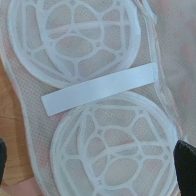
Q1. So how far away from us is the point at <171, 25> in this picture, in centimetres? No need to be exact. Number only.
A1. 39

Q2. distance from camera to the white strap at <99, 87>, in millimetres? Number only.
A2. 345

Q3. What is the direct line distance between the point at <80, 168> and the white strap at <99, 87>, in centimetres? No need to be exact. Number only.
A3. 10

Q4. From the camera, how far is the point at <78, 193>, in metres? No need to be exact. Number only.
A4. 0.33

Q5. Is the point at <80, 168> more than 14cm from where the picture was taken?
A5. Yes

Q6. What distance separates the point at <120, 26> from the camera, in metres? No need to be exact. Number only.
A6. 0.37

